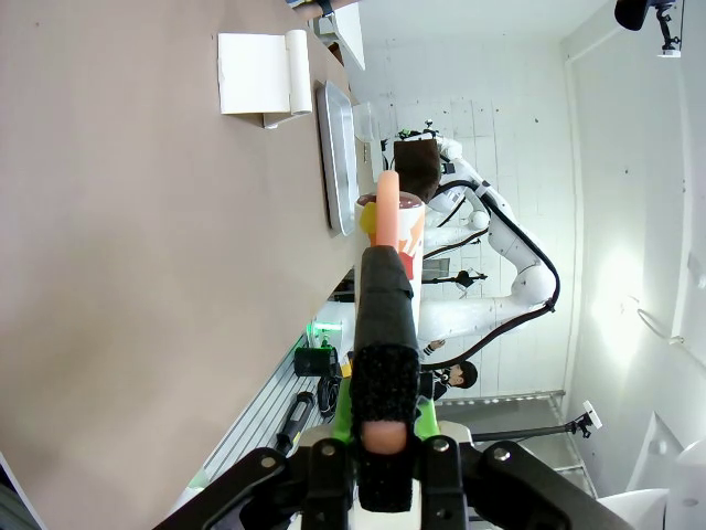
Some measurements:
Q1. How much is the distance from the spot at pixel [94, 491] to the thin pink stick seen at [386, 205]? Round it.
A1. approx 26 cm

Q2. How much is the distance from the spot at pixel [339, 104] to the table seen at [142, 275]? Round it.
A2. approx 87 cm

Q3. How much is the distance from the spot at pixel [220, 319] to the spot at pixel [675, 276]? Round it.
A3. approx 270 cm

